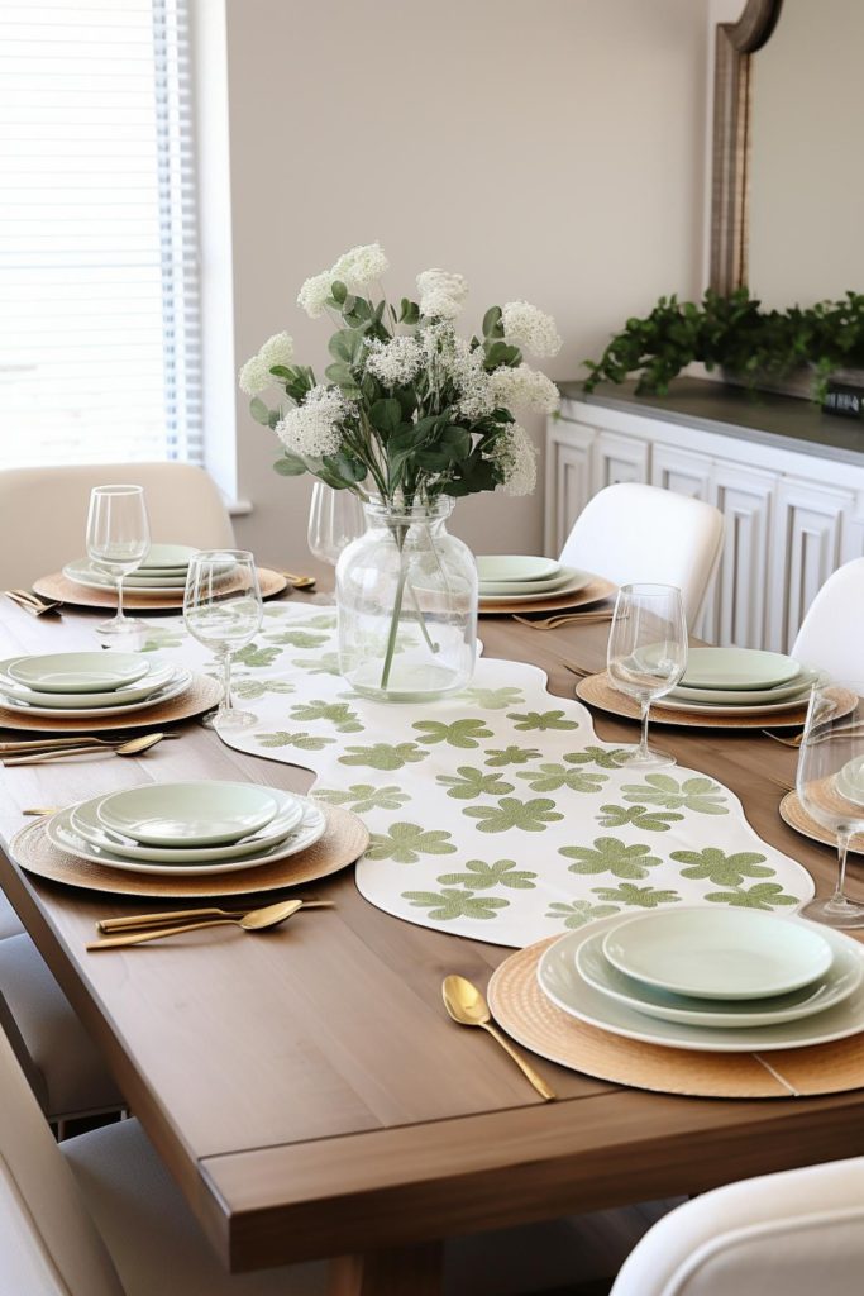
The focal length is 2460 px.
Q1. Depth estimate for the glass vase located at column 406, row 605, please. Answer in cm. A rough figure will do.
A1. about 305 centimetres

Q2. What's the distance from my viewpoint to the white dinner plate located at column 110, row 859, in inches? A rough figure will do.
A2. about 97 inches

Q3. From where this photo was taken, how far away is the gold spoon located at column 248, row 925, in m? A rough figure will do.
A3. about 2.37 metres

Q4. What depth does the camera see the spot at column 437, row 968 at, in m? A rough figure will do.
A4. about 2.28 metres

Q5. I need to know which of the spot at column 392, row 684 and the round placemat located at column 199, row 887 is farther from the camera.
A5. the spot at column 392, row 684

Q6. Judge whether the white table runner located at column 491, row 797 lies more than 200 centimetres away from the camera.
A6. yes

